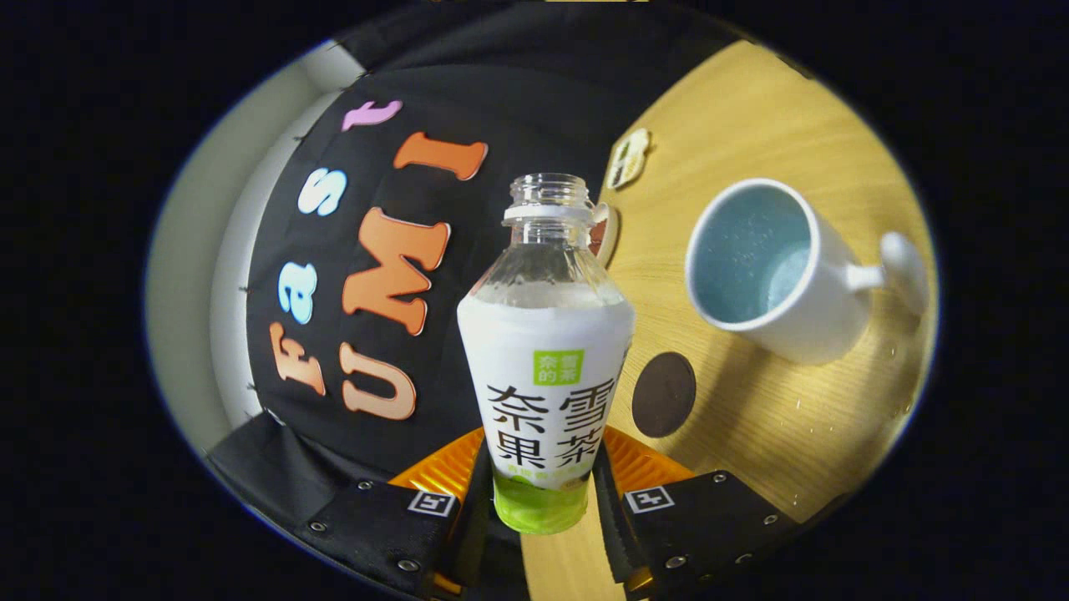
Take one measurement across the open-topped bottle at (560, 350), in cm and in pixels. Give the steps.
Actual span ~ 5.4 cm
Opposite edges: (470, 368), (632, 336)
Apparent span = sqrt((632 - 470)**2 + (368 - 336)**2) = 165 px
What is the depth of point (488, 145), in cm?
69.6
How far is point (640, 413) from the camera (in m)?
0.31
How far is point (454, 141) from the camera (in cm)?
68.0
